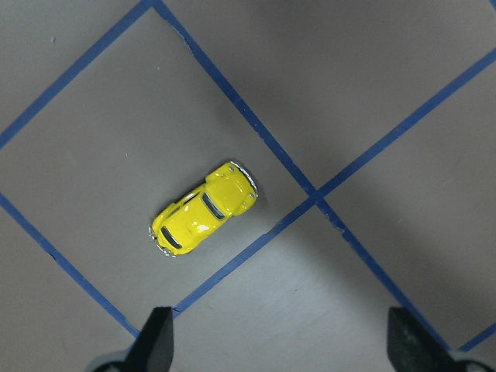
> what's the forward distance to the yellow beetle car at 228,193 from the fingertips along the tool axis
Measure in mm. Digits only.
173
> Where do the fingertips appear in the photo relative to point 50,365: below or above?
above
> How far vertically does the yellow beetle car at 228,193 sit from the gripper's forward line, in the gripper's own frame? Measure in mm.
up: 33
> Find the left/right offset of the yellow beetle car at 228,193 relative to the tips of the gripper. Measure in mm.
left: 34
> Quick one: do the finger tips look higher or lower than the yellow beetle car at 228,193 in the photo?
lower
